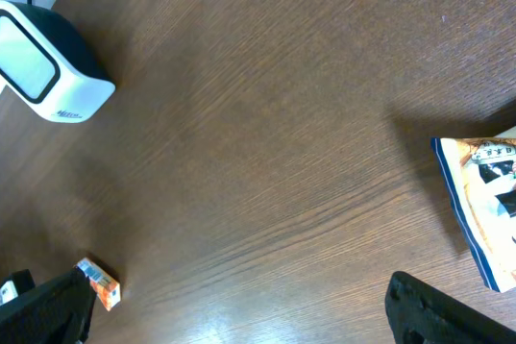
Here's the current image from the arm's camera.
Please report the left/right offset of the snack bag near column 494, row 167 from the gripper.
right: 177 millimeters
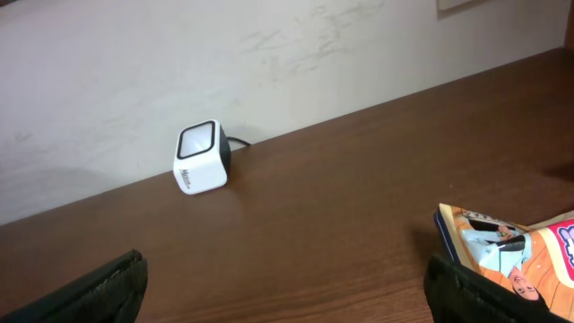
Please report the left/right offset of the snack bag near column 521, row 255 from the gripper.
right: 161 millimeters
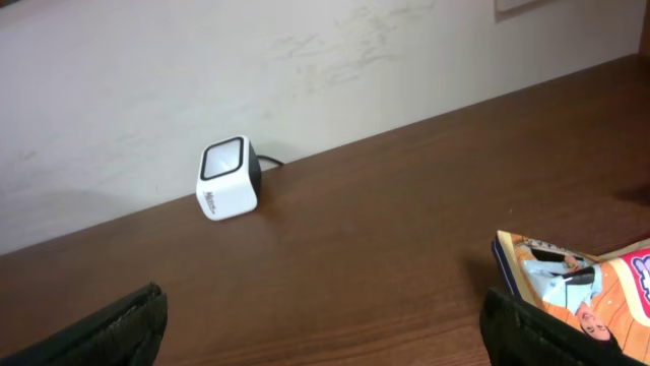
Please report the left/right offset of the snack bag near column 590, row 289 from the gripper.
right: 161 millimeters
